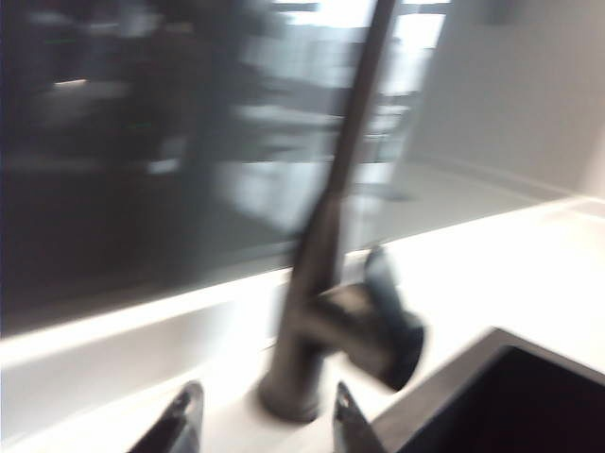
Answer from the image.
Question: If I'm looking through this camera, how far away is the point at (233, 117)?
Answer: Approximately 28.3 cm.

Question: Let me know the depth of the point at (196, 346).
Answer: Approximately 28.8 cm.

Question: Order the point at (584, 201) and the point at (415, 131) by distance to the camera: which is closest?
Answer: The point at (415, 131).

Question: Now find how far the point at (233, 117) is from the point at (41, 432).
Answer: Approximately 21.2 cm.

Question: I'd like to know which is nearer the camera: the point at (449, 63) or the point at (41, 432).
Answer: The point at (41, 432).

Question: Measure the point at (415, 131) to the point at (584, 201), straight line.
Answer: Approximately 100.6 cm.

